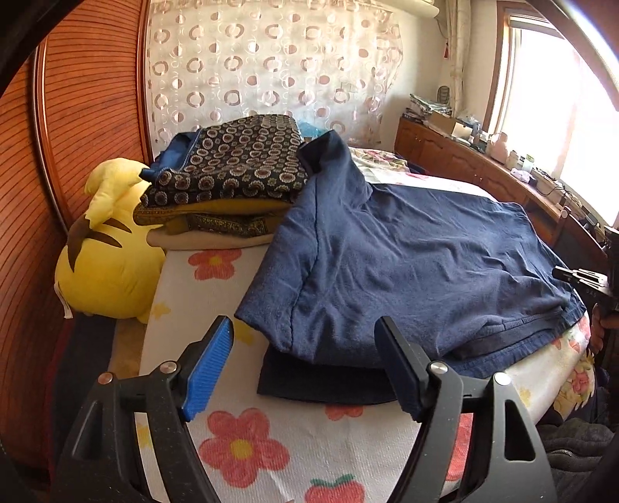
Which one is closer up, the yellow plush toy at pixel (104,263) or pixel (427,336)?
pixel (427,336)
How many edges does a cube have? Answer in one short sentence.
A cube has twelve edges.
What's the camera depth reading for pixel (129,123) in millimeters? Roughly is fine.
714 mm
camera to pixel (197,242) distance pls
Measure in millimeters. Roughly is fine.
223 mm
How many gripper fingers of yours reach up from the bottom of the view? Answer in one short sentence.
There are two gripper fingers.
Which is nearest the camera out of pixel (389,135) and pixel (248,256)?
pixel (248,256)
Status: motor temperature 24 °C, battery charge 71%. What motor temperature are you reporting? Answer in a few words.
24 °C
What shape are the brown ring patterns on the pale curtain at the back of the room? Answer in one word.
Circular
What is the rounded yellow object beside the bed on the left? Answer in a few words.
A plush toy
